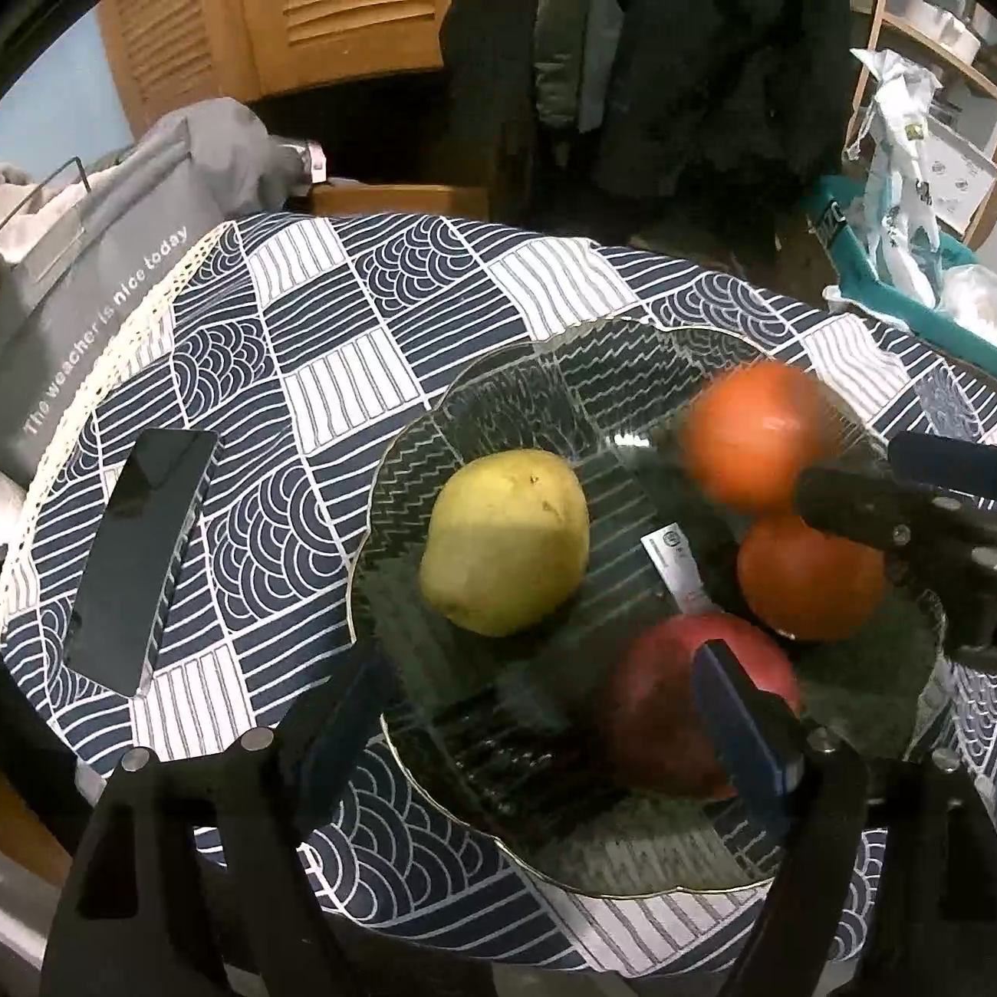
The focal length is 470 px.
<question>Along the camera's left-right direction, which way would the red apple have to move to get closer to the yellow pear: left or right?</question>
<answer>Left.</answer>
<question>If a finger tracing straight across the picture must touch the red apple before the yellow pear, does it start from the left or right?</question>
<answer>Right.</answer>
